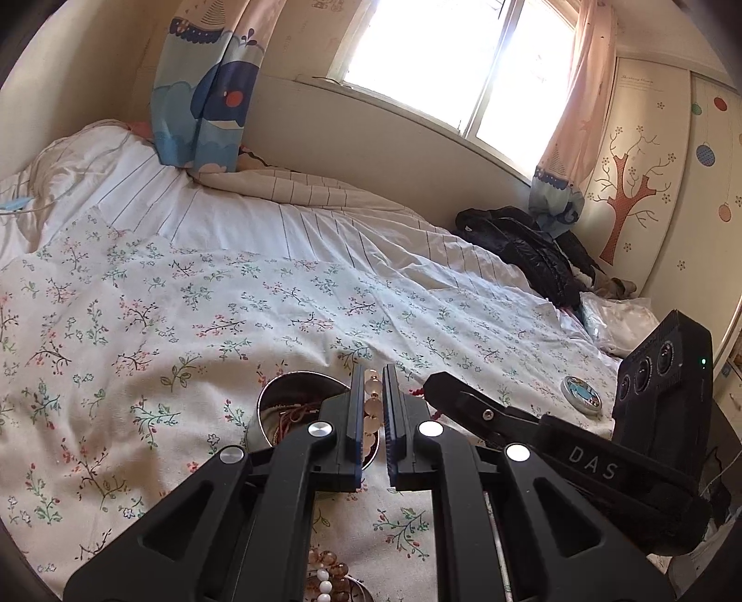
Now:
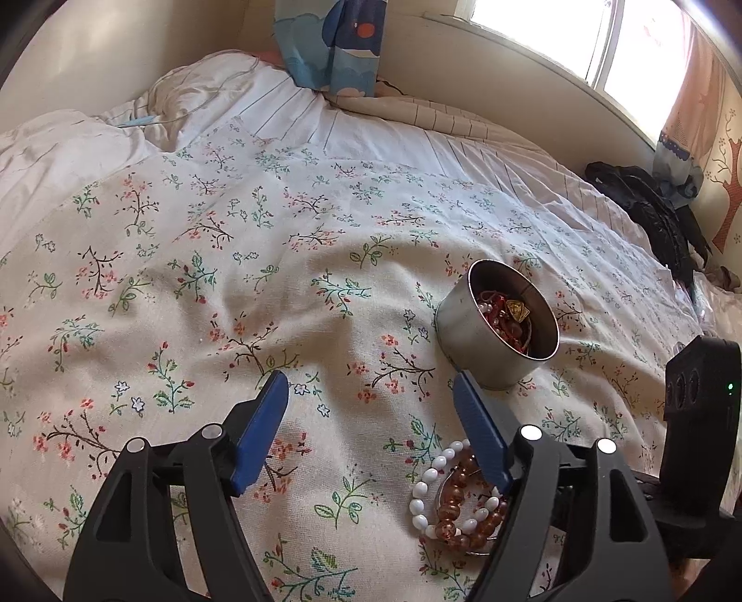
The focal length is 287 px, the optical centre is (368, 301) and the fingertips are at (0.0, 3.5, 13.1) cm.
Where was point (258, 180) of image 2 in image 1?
[95, 292]
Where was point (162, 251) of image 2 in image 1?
[19, 376]
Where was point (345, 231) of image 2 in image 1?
[159, 352]
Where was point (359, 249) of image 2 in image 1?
[168, 372]
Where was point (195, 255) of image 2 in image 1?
[40, 382]
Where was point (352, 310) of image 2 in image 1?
[157, 441]
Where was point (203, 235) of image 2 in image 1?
[46, 360]
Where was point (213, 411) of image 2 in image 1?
[76, 526]
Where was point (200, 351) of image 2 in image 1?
[58, 471]
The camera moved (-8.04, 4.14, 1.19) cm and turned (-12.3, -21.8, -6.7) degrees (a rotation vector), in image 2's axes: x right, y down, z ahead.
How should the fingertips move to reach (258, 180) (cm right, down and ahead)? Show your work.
Same point in image 1: (95, 292)
Lens distortion: too large to triangulate
Depth ≈ 28.8 cm
Right of the camera ≈ -12.5 cm
Down from the camera ≈ -13.8 cm
Offset = (right, down, depth) - fingertips = (-12.5, -13.8, 28.8) - (0.0, 3.5, 13.1) = (-12.5, -17.3, 15.7) cm
Between the fingers? no
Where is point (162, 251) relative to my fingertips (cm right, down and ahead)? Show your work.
Same point in image 1: (19, 376)
Lens distortion: too large to triangulate
Depth ≈ 18.3 cm
Right of the camera ≈ -16.5 cm
Down from the camera ≈ -4.0 cm
Offset = (right, down, depth) - fingertips = (-16.5, -4.0, 18.3) - (0.0, 3.5, 13.1) = (-16.5, -7.5, 5.2) cm
Between the fingers? no
